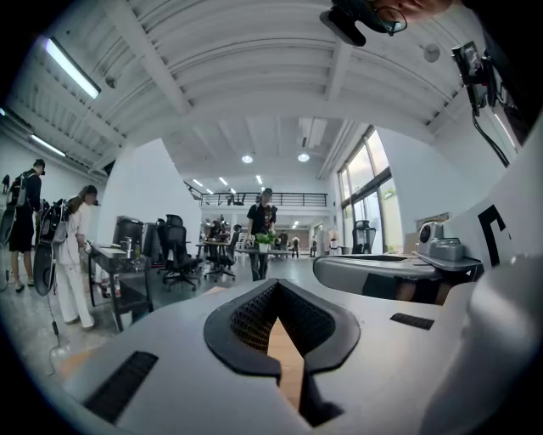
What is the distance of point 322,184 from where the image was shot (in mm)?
6500

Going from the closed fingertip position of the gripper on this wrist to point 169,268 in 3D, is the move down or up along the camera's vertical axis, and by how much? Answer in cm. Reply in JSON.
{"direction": "down", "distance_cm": 71.1}

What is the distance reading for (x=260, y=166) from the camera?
20.387ft

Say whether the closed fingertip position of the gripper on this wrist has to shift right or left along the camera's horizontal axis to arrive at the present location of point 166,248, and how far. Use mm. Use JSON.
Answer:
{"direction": "left", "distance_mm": 1592}

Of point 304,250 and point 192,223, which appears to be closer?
point 192,223

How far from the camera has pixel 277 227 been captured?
630.6 centimetres

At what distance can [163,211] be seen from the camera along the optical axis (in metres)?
2.80

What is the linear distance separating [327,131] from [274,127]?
208.8 centimetres

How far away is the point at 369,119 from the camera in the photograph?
1.14 m

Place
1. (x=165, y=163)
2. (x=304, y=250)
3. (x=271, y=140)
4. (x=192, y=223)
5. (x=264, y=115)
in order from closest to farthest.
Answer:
(x=264, y=115) → (x=165, y=163) → (x=192, y=223) → (x=271, y=140) → (x=304, y=250)

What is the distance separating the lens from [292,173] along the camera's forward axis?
6262mm

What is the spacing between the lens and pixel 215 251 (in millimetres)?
2360

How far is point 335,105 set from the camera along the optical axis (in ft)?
3.69

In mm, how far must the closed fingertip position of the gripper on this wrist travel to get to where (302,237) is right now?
6226

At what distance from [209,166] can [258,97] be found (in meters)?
6.08

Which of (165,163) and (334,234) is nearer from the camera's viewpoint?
(165,163)

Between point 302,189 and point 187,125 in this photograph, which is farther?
point 302,189

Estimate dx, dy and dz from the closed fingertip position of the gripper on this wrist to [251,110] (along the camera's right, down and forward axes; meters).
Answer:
(-0.272, -1.287, 1.114)

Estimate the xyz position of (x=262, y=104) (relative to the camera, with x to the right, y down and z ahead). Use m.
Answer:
(-0.135, -1.292, 1.193)

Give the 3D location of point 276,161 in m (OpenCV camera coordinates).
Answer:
(0.094, -2.824, 6.223)

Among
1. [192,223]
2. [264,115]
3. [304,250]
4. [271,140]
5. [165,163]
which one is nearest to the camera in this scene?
[264,115]

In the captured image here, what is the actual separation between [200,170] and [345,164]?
7.22 m

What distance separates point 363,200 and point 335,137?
2.84 metres

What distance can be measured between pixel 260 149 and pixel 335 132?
330.8 centimetres

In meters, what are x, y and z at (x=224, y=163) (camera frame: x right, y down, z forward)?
(-2.596, -2.752, 6.147)

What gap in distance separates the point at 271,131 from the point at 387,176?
14.084 ft

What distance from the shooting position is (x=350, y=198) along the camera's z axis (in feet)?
14.78
